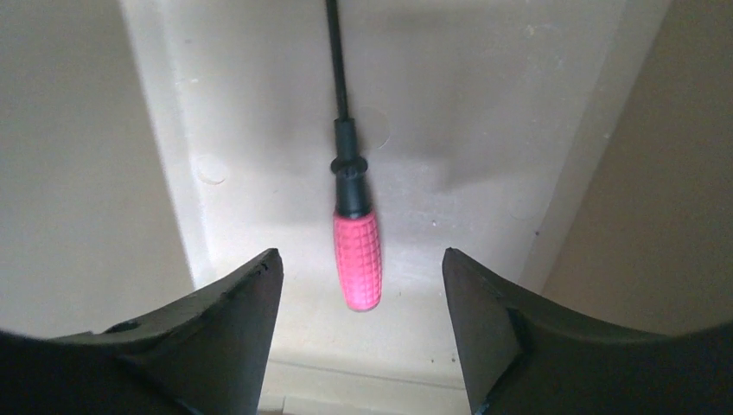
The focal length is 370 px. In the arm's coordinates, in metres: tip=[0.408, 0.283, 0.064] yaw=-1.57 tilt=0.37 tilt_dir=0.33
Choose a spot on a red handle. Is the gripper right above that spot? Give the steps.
Red handle: at (354, 231)
Going straight down, the gripper lands at: (372, 216)
Offset right in the image ~ -0.007 m
Offset up in the image ~ -0.006 m
Image right, in the arm's axes = (cos(yaw), sin(yaw)) = (cos(-1.57), sin(-1.57)) = (0.001, -1.000)
Image up, in the arm's axes = (-sin(yaw), cos(yaw)) = (1.000, 0.001)
Move = offset right * image right + offset up * image up = -0.007 * (0.001, -1.000) + (-0.006) * (1.000, 0.001) = (-0.006, 0.007) m
Goal = tip + move = (0.408, 0.283) + (-0.006, 0.007) = (0.402, 0.290) m
Distance to move = sqrt((-0.006)**2 + 0.007**2) = 0.009 m
Lined up (within 0.02 m)? 0.009 < 0.02, so yes
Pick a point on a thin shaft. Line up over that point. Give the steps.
Thin shaft: at (334, 34)
Going straight down, the gripper lands at: (372, 216)
Offset right in the image ~ -0.015 m
Offset up in the image ~ 0.077 m
Image right, in the arm's axes = (cos(yaw), sin(yaw)) = (cos(-1.57), sin(-1.57)) = (0.001, -1.000)
Image up, in the arm's axes = (-sin(yaw), cos(yaw)) = (1.000, 0.001)
Move = offset right * image right + offset up * image up = -0.015 * (0.001, -1.000) + 0.077 * (1.000, 0.001) = (0.077, 0.015) m
Goal = tip + move = (0.408, 0.283) + (0.077, 0.015) = (0.485, 0.298) m
Distance to move = sqrt(0.077**2 + 0.015**2) = 0.078 m
Lined up before the move (within 0.02 m)? 0.078 >= 0.02, so no
